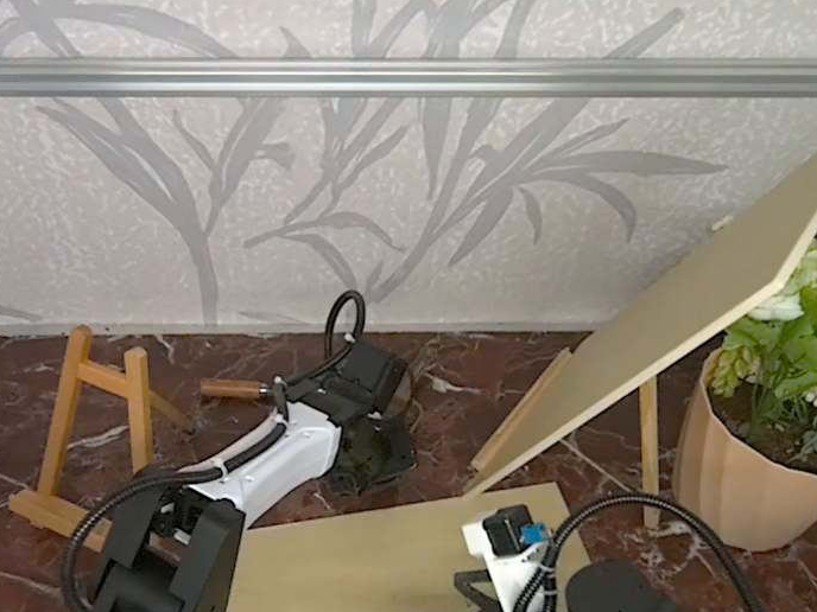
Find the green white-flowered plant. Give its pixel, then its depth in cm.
(803, 356), 84.0 cm
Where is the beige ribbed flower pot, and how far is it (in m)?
(755, 467), 0.869 m
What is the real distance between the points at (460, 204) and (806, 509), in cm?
53.6
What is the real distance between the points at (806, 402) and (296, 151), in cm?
63.9
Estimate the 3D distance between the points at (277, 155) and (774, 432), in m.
0.66
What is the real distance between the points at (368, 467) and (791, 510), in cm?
45.0
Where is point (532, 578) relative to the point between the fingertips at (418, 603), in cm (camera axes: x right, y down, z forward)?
7.4, -4.1, -10.0
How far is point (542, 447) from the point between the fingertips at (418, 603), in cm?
19.4
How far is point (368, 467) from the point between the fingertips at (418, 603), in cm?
21.4
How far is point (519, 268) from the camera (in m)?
1.21
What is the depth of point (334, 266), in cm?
119.4
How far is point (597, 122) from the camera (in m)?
1.03
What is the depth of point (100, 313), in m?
1.25
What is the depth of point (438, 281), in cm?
121.5
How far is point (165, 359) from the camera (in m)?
1.20
